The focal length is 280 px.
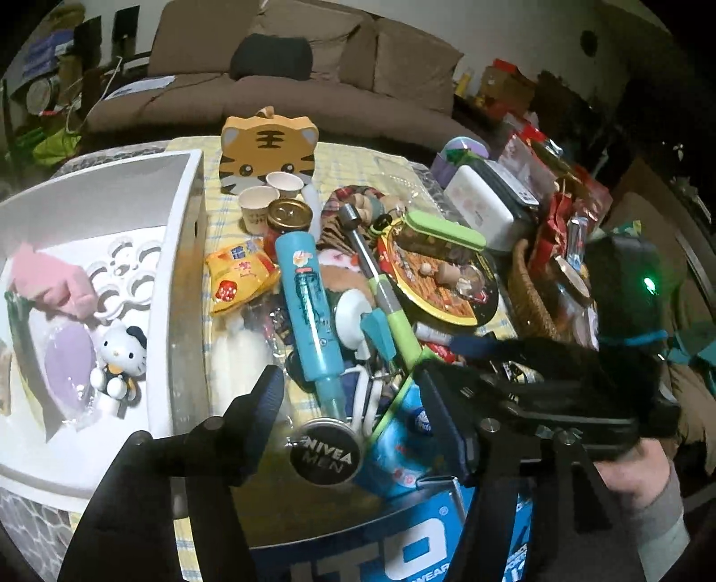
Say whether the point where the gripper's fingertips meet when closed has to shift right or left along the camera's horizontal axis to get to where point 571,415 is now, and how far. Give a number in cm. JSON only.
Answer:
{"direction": "right", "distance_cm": 9.4}

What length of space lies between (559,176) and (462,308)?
29.1 centimetres

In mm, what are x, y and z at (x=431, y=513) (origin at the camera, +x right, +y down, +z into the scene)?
(53, 144, 137)

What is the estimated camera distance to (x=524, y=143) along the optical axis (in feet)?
1.376

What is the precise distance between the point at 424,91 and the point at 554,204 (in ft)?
4.418

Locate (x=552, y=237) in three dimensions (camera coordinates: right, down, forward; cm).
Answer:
(32.6, -9.7, 35.3)

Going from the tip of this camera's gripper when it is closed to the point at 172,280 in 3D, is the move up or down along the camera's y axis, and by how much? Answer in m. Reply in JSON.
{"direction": "up", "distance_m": 0.045}

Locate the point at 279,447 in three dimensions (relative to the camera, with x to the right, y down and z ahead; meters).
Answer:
(-0.057, 0.118, 0.190)

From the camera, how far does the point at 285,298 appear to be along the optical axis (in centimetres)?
23.2

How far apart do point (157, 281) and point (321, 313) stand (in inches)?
5.04

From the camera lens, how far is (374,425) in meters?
0.224

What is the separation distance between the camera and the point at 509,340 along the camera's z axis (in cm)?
18.7

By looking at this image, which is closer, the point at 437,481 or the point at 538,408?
the point at 538,408

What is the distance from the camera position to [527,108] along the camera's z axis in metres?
1.461

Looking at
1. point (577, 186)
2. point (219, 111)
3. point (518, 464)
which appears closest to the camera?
point (518, 464)

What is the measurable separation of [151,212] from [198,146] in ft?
0.838

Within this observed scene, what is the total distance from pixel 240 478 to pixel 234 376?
127mm

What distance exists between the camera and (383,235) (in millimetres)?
305

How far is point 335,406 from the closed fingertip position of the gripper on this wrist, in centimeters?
8.3

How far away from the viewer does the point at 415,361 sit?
9.63 inches

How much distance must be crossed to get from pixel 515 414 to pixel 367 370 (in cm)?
16.4

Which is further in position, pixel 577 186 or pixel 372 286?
pixel 577 186

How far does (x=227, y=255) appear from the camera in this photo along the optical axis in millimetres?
255

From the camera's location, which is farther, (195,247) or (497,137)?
(497,137)

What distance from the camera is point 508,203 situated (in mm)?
391

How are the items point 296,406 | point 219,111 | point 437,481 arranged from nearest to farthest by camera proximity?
point 437,481 → point 296,406 → point 219,111

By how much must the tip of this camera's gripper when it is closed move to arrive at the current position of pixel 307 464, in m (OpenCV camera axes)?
(-0.033, 0.089, 0.045)
